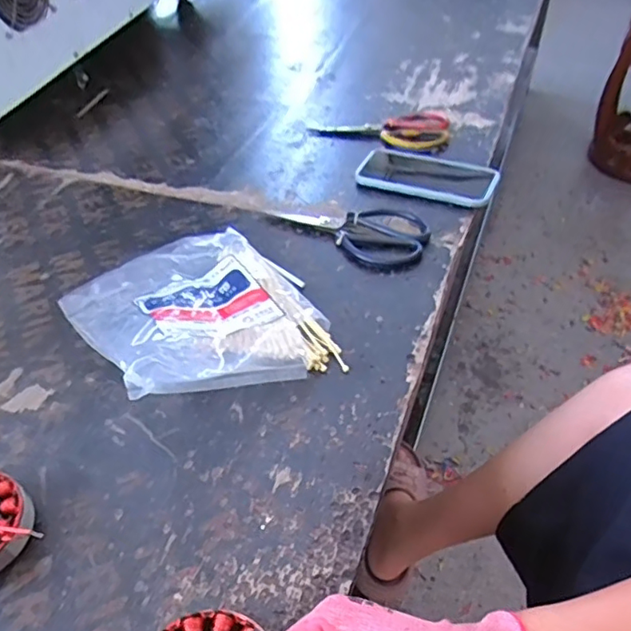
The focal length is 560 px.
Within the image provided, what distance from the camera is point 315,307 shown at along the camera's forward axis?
55.8 centimetres

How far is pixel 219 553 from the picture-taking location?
0.382 meters

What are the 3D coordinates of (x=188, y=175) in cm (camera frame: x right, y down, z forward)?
(-16.5, -17.4, 78.3)

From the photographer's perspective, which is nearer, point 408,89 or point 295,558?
point 295,558

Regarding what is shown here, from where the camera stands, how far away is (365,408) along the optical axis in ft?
1.555

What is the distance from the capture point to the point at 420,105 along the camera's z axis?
907 mm

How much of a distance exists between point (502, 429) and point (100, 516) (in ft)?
2.931

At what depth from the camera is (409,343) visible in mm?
529

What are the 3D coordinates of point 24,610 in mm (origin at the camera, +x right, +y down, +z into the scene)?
(-199, 203, 356)

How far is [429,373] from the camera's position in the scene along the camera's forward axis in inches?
40.50

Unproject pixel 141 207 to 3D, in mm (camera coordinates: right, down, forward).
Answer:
(-210, -122, 719)

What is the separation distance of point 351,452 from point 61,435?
0.248 metres

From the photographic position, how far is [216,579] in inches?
14.47

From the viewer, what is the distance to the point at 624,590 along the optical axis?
11.93 inches

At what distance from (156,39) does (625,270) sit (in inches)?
45.73

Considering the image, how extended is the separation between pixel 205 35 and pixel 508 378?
91.6cm

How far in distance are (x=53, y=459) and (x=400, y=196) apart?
1.605 ft

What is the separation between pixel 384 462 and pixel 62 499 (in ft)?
0.837

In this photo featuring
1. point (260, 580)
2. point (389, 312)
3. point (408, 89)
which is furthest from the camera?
point (408, 89)

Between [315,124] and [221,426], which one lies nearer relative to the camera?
[221,426]

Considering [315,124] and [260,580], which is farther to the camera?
[315,124]

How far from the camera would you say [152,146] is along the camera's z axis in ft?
2.779

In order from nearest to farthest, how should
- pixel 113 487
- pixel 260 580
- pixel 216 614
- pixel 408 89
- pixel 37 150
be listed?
pixel 216 614
pixel 260 580
pixel 113 487
pixel 37 150
pixel 408 89
